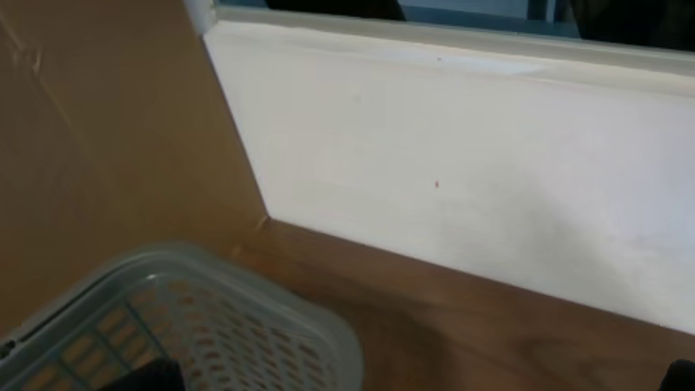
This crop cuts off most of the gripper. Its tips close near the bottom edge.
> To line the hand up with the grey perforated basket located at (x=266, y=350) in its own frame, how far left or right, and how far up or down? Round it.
You'd move 0.15 m left and 0.28 m down.
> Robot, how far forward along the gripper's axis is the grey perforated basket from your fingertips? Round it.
I'd say 0.32 m.
